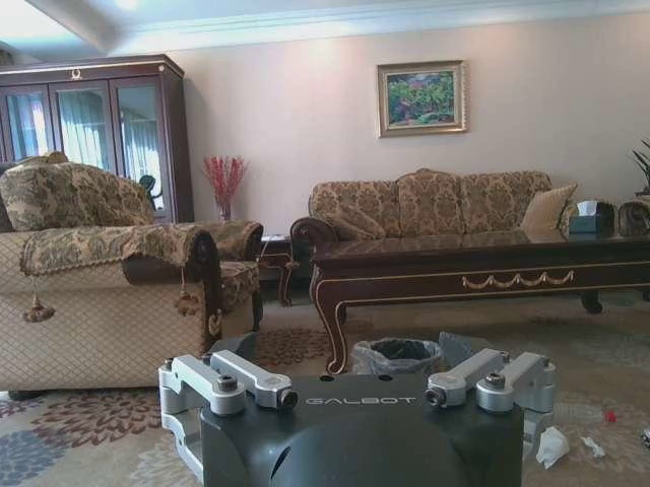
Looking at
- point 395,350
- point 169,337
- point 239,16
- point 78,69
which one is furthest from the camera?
point 239,16

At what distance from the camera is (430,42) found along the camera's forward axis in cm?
353.9

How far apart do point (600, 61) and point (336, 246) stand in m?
3.197

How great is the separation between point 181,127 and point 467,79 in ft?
8.482

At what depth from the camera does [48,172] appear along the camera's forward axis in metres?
1.561

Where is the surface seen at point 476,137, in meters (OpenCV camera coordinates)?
(1.352, -1.007, 3.595)

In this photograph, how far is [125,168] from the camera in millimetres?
3336

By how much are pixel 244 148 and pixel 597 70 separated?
10.577 feet

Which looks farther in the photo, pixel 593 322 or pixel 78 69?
pixel 78 69

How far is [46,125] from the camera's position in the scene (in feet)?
10.827

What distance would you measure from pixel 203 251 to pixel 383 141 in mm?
2553

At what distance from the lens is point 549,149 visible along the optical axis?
3570 mm

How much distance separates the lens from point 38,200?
4.866ft

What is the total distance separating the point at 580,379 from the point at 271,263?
2.011 meters

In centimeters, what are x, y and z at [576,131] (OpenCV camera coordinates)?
(223.0, -105.2, 354.6)

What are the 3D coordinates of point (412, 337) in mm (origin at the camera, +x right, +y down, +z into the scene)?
(448, 462, 2085)

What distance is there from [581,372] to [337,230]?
1.760 m

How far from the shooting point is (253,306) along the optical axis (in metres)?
2.297

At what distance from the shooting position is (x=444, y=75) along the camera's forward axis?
3546 mm

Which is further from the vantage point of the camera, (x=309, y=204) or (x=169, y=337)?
(x=309, y=204)

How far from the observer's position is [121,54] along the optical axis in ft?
11.886

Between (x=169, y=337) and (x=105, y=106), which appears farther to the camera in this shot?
(x=105, y=106)

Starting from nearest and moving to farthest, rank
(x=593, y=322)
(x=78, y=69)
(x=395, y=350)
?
(x=395, y=350) < (x=593, y=322) < (x=78, y=69)
